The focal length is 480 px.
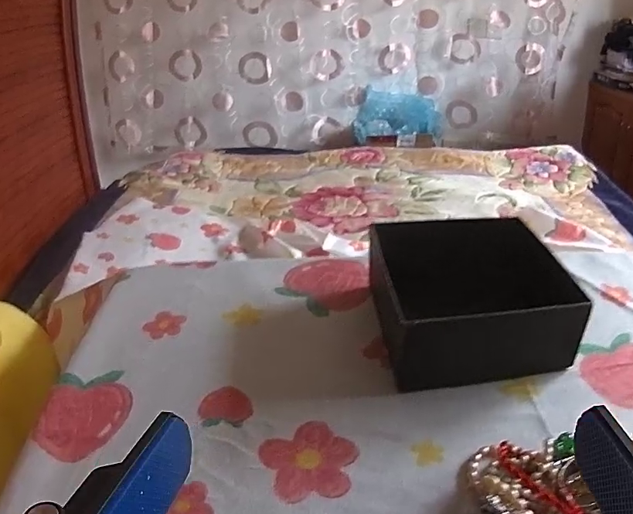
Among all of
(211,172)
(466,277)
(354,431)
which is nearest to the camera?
(354,431)

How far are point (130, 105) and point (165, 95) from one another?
18.7 centimetres

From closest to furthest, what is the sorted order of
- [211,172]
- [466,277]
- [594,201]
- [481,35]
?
[466,277] < [594,201] < [211,172] < [481,35]

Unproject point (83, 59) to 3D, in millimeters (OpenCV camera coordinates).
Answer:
(-1131, -935, 1933)

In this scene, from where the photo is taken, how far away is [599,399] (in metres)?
0.260

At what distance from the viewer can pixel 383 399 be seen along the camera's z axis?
0.928 ft

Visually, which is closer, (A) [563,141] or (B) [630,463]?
(B) [630,463]

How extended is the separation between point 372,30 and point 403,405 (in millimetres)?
1993

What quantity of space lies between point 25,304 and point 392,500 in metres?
0.800

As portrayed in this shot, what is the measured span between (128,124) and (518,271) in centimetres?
214.6

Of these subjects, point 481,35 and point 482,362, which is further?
point 481,35

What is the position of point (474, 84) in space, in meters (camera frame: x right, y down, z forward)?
(0.707, -0.804, 2.004)

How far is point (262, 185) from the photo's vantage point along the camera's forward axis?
1336 mm

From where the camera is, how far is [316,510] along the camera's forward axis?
217mm

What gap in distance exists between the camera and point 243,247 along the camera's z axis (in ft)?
3.378

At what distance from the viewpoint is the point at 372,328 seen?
344mm

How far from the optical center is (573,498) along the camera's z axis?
18.8 cm

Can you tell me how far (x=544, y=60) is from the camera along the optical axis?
6.118 ft

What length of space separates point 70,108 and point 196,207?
46.7cm

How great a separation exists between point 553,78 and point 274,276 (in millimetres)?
2106

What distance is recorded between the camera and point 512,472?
210 millimetres

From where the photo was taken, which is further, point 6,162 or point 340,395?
point 6,162

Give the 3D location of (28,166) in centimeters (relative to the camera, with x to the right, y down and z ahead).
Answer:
(-67.2, -21.2, 94.4)
